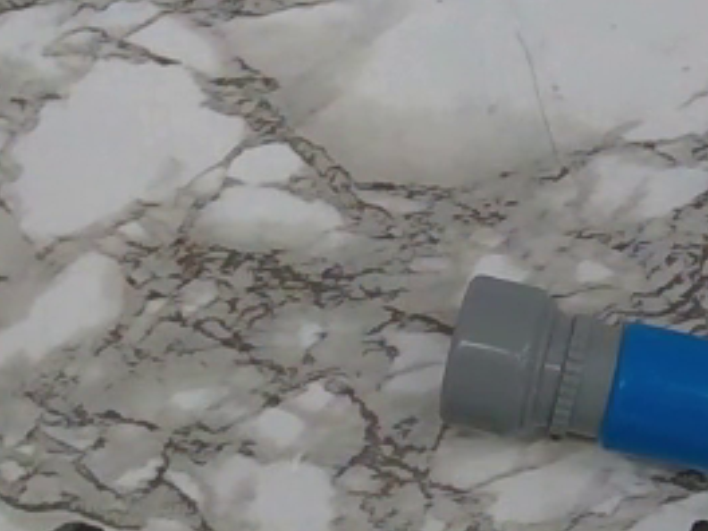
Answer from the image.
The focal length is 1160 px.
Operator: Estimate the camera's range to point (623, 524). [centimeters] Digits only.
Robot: 24.6
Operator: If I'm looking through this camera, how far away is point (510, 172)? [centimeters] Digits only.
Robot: 27.2
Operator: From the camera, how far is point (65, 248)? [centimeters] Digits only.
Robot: 28.8
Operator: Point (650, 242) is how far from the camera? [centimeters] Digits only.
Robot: 26.2
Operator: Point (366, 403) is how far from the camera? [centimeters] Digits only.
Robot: 26.4
